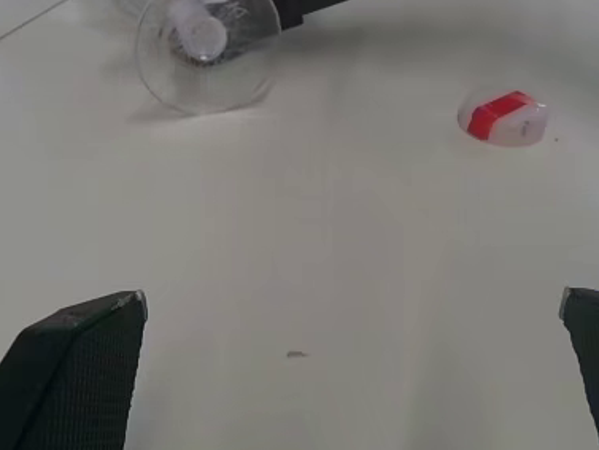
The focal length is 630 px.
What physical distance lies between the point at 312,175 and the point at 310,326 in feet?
0.272

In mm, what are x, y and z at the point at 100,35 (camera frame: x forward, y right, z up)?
(359, -112, 106)

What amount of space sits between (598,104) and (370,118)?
12.0 centimetres

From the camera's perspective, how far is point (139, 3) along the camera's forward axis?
13.24 inches

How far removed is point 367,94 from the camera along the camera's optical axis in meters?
0.313

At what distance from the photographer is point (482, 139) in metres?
0.287

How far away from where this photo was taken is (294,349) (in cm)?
19.4

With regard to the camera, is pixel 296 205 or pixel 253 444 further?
pixel 296 205

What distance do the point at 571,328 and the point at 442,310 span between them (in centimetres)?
10.7

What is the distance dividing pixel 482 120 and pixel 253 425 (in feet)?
0.584

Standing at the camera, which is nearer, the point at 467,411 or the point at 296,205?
the point at 467,411

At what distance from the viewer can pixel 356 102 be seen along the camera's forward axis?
0.308 meters

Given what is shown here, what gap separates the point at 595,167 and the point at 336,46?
150 millimetres

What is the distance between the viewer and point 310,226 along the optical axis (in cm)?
24.0

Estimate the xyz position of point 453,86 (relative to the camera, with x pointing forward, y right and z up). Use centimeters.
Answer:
(32.3, 7.8, 7.0)

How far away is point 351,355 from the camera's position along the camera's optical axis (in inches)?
7.60

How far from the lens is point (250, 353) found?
0.192m

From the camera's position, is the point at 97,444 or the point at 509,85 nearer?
the point at 97,444

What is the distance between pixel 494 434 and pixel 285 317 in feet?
0.240

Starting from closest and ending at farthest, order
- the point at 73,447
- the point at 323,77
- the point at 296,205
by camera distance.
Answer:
the point at 73,447 < the point at 296,205 < the point at 323,77

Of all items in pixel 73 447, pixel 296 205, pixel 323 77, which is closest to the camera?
pixel 73 447

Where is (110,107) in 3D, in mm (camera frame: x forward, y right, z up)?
(300, -89, 55)

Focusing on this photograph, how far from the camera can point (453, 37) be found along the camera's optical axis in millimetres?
365
